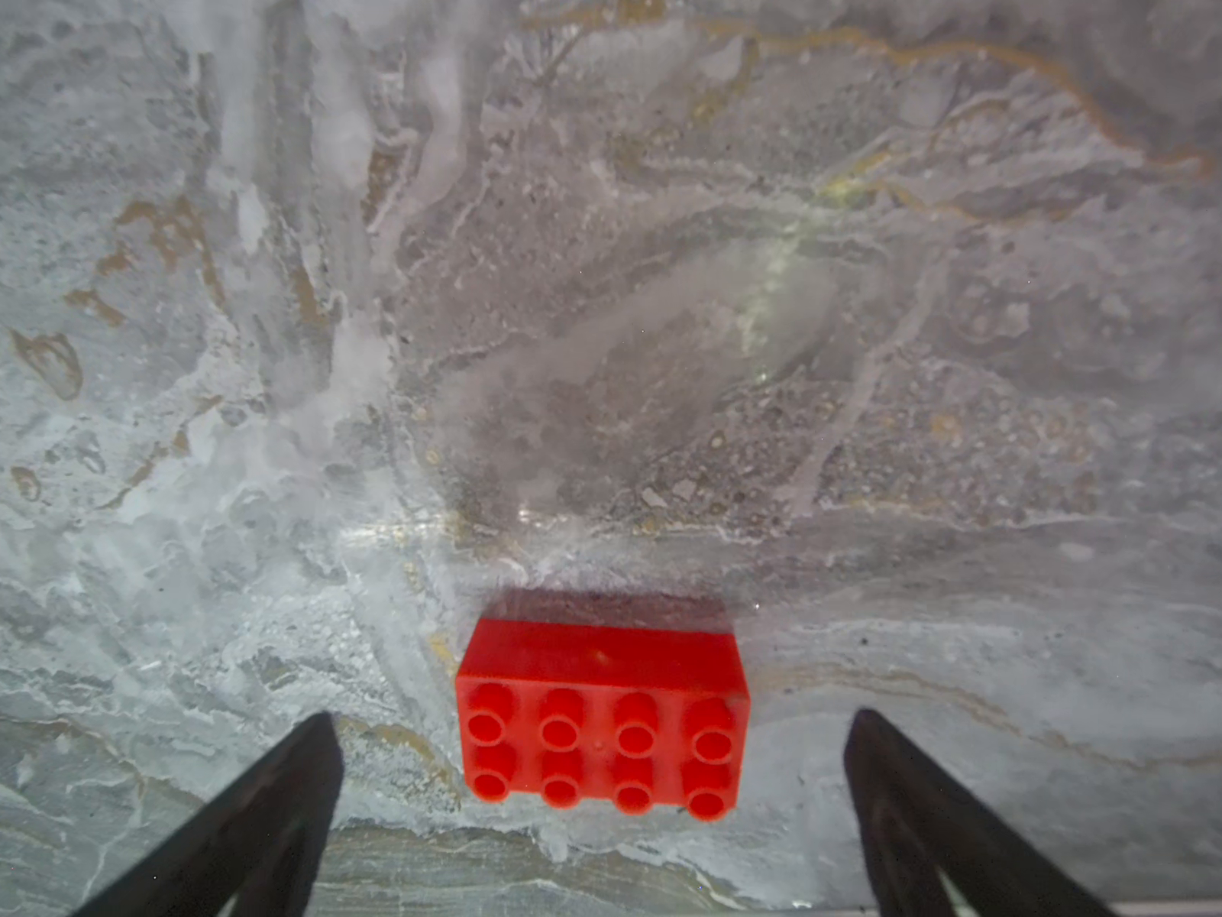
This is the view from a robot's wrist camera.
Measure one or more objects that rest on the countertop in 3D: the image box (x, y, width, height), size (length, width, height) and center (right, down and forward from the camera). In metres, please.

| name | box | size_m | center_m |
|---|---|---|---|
| red toy brick | [456, 619, 294, 202] | [0.061, 0.031, 0.024] | [-0.002, 0.055, 0.122] |

